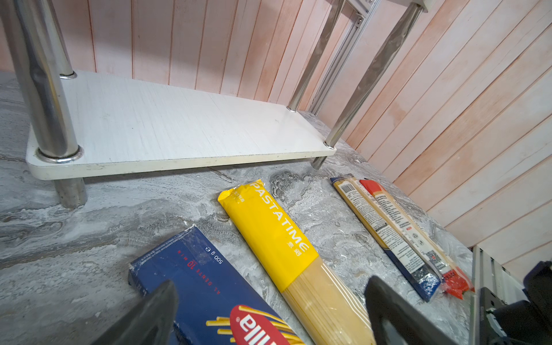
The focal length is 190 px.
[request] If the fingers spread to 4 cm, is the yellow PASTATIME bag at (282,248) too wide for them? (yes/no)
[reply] yes
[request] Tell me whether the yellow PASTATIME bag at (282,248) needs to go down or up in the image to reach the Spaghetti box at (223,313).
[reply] down
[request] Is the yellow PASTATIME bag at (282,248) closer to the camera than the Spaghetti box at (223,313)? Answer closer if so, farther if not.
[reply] farther
